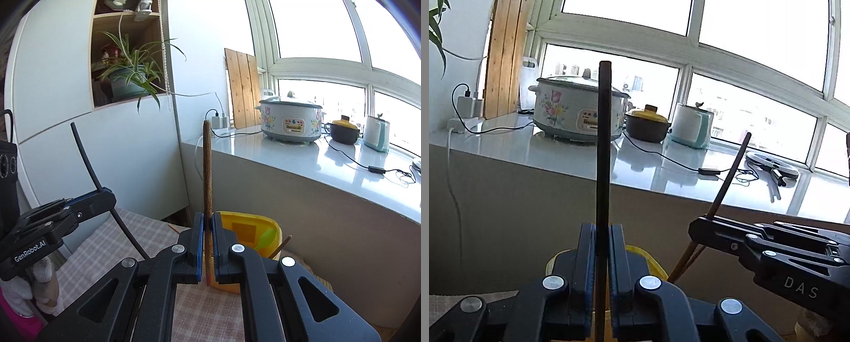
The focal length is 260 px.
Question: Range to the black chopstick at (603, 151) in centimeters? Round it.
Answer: 9

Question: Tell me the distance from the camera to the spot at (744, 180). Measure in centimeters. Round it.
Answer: 71

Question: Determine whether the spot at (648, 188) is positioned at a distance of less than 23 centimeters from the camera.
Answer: no

